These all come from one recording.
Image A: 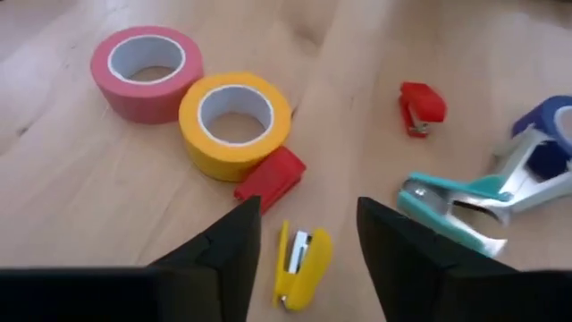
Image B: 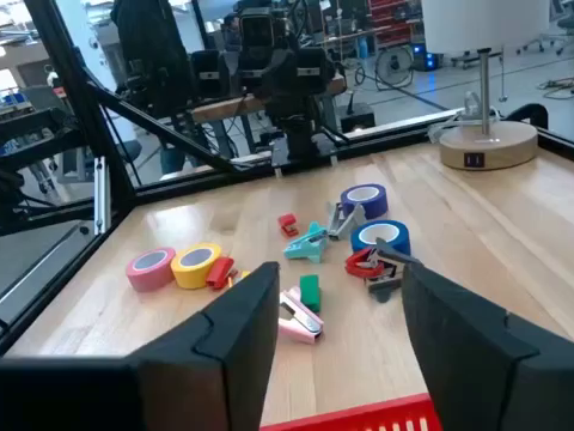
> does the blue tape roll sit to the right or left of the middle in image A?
right
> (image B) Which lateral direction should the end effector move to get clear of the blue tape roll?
left
